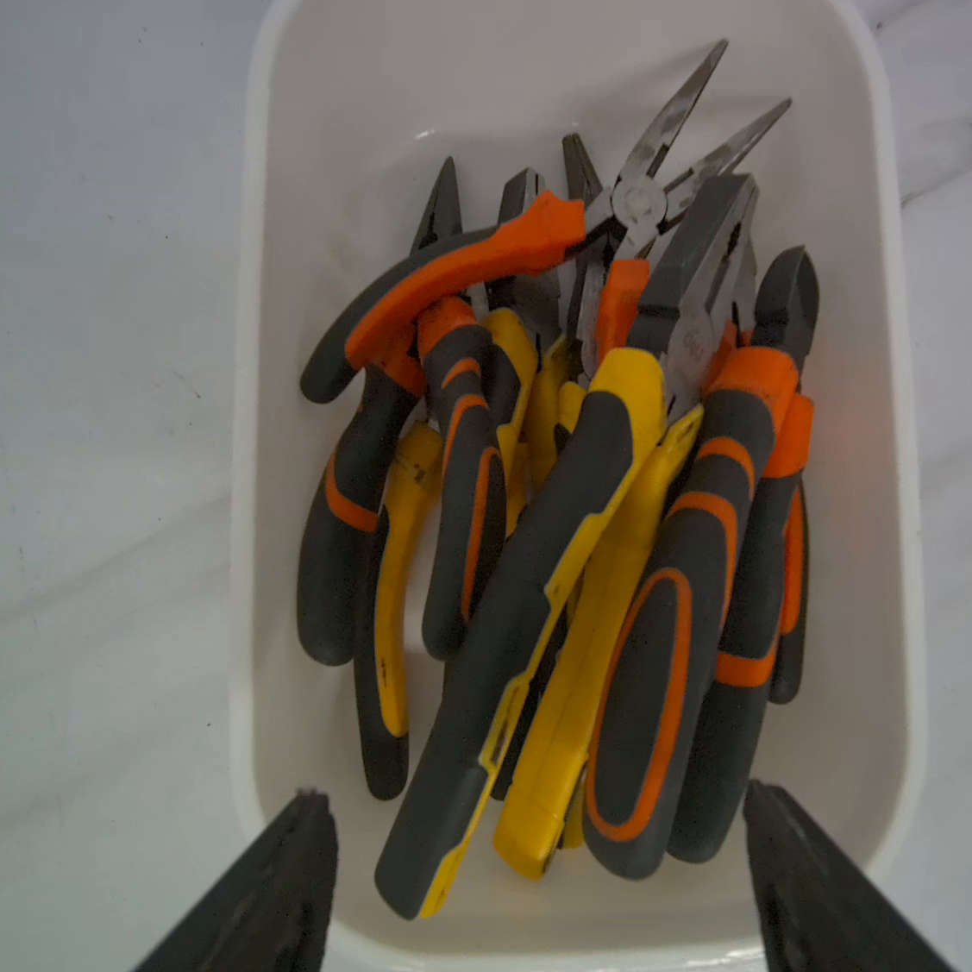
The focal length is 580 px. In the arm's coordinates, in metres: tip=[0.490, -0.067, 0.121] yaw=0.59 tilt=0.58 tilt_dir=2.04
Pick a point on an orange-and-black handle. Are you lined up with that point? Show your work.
Orange-and-black handle: at (660, 674)
Going straight down, the gripper lands at: (513, 748)
Error right in the image ≈ 0.031 m
Error up in the image ≈ 0.015 m
Image right, in the arm's axes = (cos(yaw), sin(yaw)) = (cos(0.59), sin(0.59)) = (0.831, 0.556)
Image up, in the arm's axes = (-sin(yaw), cos(yaw)) = (-0.556, 0.831)
Move = error right × image right + error up × image up = 0.031 × (0.831, 0.556) + 0.015 × (-0.556, 0.831) = (0.017, 0.030) m
Target = tip + move = (0.490, -0.067) + (0.017, 0.030) = (0.507, -0.037) m
Distance to move = √(0.017² + 0.030²) = 0.034 m
Lined up (within 0.02 m)? 0.034 ≥ 0.02, so no
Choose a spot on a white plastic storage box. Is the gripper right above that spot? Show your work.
White plastic storage box: at (412, 63)
Going straight down, the gripper lands at: (513, 748)
Error right in the image ≈ -0.029 m
Error up in the image ≈ 0.183 m
Image right, in the arm's axes = (cos(yaw), sin(yaw)) = (cos(0.59), sin(0.59)) = (0.831, 0.556)
Image up, in the arm's axes = (-sin(yaw), cos(yaw)) = (-0.556, 0.831)
Move = error right × image right + error up × image up = -0.029 × (0.831, 0.556) + 0.183 × (-0.556, 0.831) = (-0.126, 0.136) m
Target = tip + move = (0.490, -0.067) + (-0.126, 0.136) = (0.364, 0.069) m
Distance to move = √((-0.126)² + 0.136²) = 0.185 m
Lined up (within 0.02 m)? 0.185 ≥ 0.02, so no
